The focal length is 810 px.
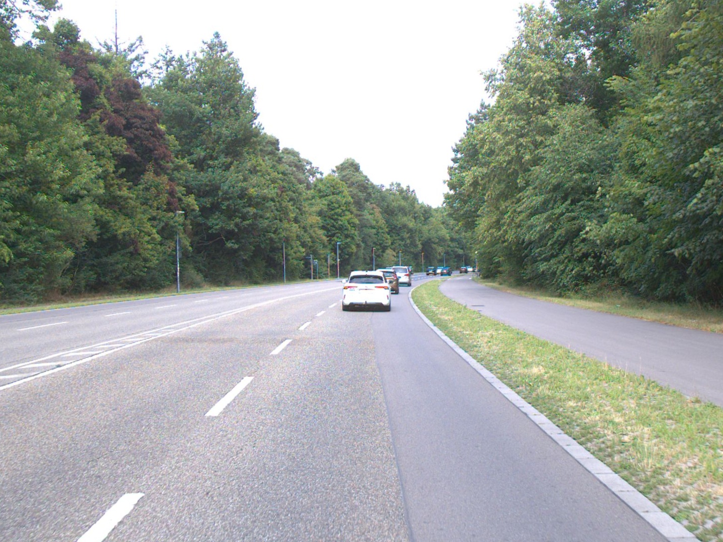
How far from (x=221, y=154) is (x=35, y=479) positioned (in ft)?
210

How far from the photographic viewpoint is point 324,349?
1511 centimetres

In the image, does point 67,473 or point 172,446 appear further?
point 172,446

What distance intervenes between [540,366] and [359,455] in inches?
249

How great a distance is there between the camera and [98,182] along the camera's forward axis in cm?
3758

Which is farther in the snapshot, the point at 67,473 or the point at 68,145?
the point at 68,145

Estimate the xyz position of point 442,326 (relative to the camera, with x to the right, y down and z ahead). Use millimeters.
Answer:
(2169, 1417, 21759)

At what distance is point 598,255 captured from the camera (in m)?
38.7

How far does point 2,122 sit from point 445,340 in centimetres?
2548

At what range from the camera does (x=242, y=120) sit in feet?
221

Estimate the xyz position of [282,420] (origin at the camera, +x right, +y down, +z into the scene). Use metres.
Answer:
(-0.79, 1.42, 8.09)

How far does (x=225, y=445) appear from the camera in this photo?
694 cm

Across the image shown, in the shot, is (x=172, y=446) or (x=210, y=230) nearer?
(x=172, y=446)

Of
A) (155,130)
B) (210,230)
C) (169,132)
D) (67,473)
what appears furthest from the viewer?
(210,230)

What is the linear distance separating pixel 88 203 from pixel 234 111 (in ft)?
112

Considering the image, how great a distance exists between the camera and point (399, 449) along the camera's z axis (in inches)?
269

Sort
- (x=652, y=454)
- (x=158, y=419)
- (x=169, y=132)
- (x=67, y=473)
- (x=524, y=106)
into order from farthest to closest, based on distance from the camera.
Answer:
(x=169, y=132) > (x=524, y=106) > (x=158, y=419) > (x=652, y=454) > (x=67, y=473)

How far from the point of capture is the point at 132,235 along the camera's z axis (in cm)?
4724

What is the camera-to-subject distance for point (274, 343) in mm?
16249

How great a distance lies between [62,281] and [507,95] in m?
26.8

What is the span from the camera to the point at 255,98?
70394 millimetres

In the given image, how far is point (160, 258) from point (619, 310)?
35.2 metres

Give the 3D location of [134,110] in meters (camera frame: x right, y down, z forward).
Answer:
(-15.44, -10.39, 55.36)
